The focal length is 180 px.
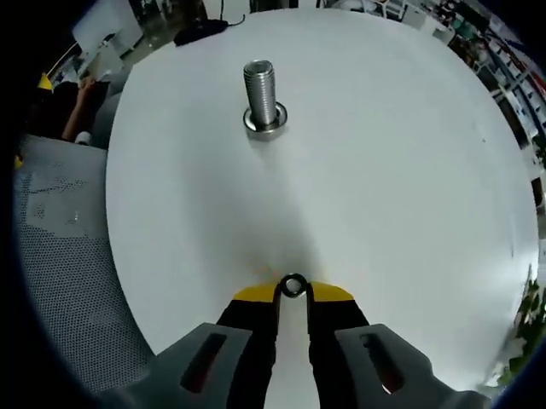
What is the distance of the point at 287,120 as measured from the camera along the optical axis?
0.488 ft

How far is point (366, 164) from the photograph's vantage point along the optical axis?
0.140 m

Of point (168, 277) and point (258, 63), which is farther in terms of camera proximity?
point (168, 277)

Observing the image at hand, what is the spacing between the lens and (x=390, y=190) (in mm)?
135

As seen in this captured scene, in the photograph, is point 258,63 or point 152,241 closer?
point 258,63

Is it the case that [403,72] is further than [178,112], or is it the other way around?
[403,72]

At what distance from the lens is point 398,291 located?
0.383ft

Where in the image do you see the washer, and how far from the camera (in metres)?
(293, 285), 0.120 metres

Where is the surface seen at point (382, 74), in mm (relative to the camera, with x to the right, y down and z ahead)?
(133, -178, 172)

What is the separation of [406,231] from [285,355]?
14.4cm

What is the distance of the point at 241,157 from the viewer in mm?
141

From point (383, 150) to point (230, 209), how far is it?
14.2 centimetres

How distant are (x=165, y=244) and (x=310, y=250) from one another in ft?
0.388

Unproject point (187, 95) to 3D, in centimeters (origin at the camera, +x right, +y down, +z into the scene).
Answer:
(-11.5, -12.8, 16.0)

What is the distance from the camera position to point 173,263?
0.122 meters

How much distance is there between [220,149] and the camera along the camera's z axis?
143mm

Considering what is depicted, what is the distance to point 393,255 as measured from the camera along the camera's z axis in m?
0.124

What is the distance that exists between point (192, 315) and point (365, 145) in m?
0.209
